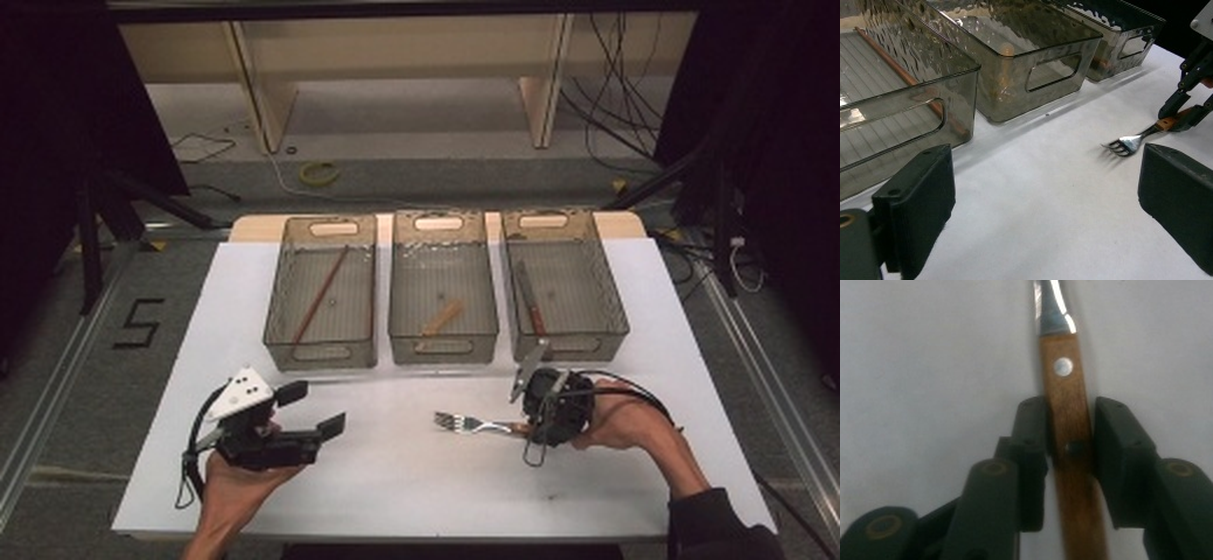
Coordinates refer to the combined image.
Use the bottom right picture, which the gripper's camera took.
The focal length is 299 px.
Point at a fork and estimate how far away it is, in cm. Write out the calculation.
Location: (1067, 394)
Opposite edges: (1048, 404), (1086, 399)
Size in the image = √((1086 - 1048)² + (404 - 399)²) = 38 px
Actual size ≈ 1.1 cm
Depth = focal length · actual size / size in the image = 299 · 1.1 / 38 = 8.7 cm
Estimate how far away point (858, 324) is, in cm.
10.6
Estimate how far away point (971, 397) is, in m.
0.109
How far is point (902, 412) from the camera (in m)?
0.109
